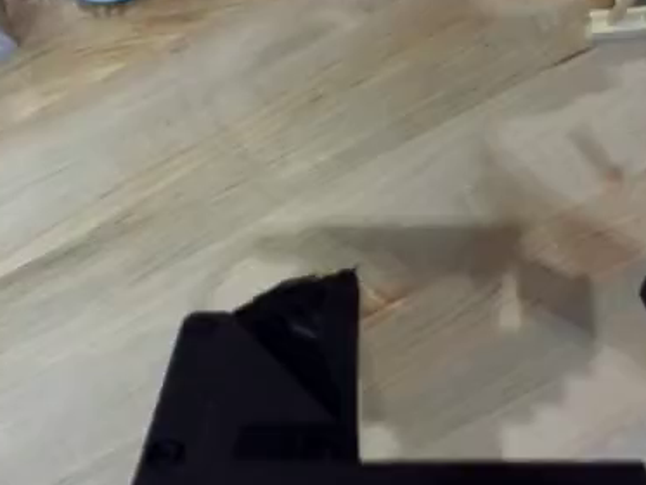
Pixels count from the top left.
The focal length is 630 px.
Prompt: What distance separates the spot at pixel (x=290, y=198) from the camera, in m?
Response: Approximately 0.425 m.

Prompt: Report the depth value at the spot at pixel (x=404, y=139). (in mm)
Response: About 423 mm from the camera.

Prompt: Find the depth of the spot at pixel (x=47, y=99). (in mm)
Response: 444 mm from the camera.

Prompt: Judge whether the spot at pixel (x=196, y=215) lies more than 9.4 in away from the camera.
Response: Yes.

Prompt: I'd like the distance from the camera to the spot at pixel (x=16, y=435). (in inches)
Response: Approximately 16.7 in.

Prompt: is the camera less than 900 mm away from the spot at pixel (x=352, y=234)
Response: Yes.

